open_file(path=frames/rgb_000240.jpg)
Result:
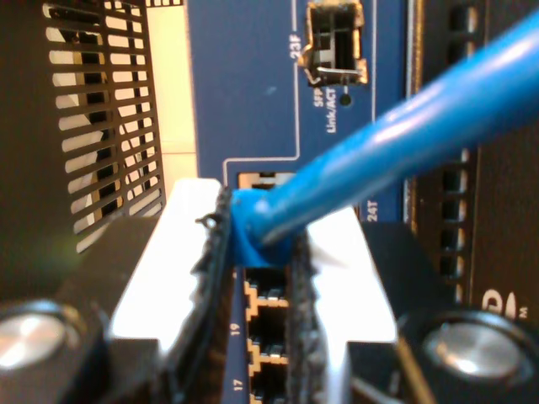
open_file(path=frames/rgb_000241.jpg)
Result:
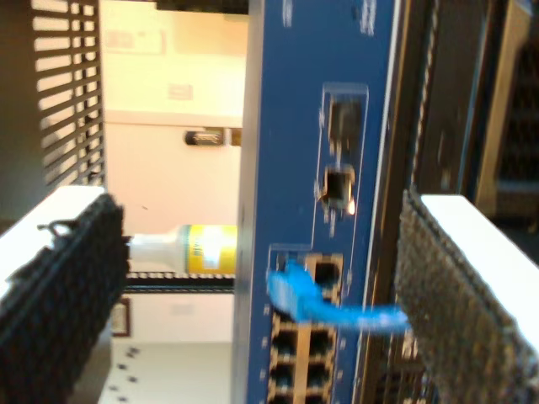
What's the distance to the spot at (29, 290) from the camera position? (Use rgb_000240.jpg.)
The spot at (29, 290) sits about 30.0 cm away.
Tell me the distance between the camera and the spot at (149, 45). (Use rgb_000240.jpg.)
Roughly 48.7 cm from the viewpoint.
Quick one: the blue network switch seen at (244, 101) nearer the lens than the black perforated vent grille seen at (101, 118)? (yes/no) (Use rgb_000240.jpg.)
yes
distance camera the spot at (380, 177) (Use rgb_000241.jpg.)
The depth is 17.7 cm.
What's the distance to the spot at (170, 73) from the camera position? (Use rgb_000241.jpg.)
Depth: 240.3 cm.
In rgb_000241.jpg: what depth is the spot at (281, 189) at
Looks like 18.2 cm.
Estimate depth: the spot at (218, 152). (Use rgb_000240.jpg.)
That's 10.8 cm.
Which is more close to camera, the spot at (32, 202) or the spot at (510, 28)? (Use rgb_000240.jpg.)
The spot at (510, 28) is nearer the lens.
